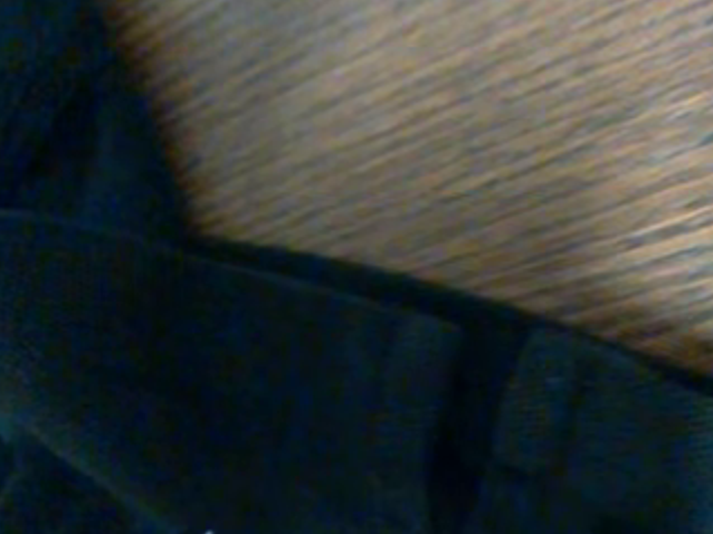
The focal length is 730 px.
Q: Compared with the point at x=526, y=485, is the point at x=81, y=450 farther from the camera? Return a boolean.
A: True
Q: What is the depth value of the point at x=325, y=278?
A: 4.5 inches.
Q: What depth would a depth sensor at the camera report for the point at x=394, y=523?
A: 4.1 inches.
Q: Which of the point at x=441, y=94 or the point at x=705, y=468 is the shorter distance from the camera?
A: The point at x=705, y=468.
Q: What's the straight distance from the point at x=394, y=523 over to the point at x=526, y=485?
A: 0.8 inches.
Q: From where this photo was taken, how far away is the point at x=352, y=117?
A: 4.5 inches.
